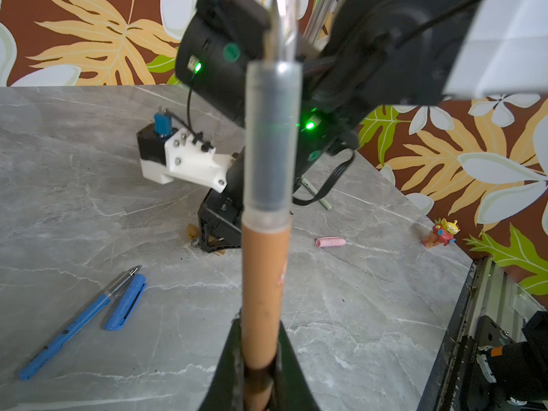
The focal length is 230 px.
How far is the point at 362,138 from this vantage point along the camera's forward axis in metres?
0.729

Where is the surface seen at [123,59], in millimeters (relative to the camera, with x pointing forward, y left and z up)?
(435, 301, 274)

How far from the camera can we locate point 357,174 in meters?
0.611

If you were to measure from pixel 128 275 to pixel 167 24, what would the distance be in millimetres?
462

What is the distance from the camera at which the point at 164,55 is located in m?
0.483

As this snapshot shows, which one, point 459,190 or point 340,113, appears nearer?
point 340,113

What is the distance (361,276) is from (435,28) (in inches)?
14.26

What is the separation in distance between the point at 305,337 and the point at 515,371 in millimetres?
302

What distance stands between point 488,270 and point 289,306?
53.6 centimetres

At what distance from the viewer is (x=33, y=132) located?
1.037 feet

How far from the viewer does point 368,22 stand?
119 millimetres

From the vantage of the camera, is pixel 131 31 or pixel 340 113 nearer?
pixel 340 113

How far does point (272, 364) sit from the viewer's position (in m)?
0.071

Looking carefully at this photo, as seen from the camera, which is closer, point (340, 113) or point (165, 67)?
point (340, 113)

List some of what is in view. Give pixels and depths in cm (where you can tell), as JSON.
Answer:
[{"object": "tabletop", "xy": [35, 160], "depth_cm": 29.3}, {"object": "brown pen", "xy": [262, 284]}]

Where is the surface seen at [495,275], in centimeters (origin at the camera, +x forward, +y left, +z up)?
(57.7, -50.7, -15.0)

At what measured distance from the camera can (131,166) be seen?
350 millimetres

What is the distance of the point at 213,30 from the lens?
0.143 metres
